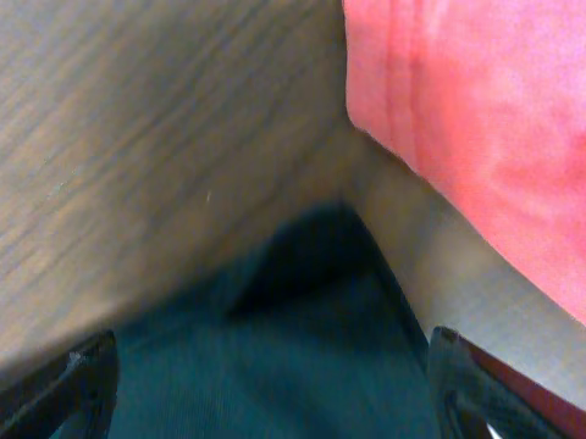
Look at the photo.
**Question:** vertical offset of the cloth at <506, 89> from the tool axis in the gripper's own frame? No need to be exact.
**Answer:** 6 cm up

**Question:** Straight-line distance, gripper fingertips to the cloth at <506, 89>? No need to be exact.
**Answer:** 9 cm

